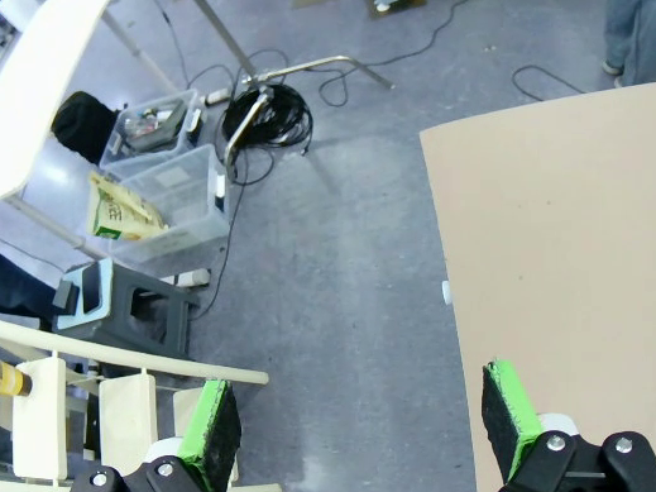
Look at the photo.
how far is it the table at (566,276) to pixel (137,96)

8.9ft

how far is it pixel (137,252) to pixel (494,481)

5.8ft

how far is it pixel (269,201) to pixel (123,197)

2.0ft

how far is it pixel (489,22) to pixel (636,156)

5.2ft

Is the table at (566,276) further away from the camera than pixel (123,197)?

nope

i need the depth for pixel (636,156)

1.5ft

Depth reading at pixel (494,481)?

1.2ft

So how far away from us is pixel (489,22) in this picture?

5.7ft

